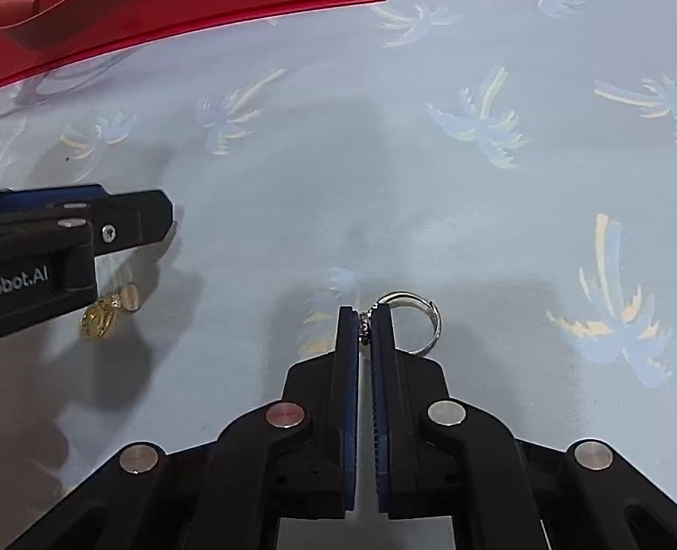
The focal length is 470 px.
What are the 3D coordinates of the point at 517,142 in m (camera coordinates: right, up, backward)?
(0.067, 0.048, -0.161)

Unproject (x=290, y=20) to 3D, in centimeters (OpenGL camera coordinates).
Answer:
(-2.7, 13.4, -22.3)

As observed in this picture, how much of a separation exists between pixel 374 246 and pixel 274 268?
0.034 m

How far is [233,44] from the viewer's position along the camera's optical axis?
0.221 metres

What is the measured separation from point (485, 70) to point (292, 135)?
0.087 m

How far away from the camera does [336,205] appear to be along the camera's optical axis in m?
0.164

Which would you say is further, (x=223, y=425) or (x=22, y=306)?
(x=223, y=425)

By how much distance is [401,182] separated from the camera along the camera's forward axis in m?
0.163

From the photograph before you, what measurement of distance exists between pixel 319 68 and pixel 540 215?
0.119m

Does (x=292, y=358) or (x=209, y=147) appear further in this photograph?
(x=209, y=147)

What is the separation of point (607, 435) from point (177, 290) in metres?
0.147

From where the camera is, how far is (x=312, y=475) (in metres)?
0.074

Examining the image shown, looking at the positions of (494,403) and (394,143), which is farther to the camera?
(394,143)

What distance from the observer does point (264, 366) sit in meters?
0.144

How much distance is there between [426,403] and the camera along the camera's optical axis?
0.088 metres

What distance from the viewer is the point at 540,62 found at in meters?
0.178

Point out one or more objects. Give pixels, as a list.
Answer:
- silver ring [409, 321]

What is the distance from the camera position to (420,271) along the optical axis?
0.147m
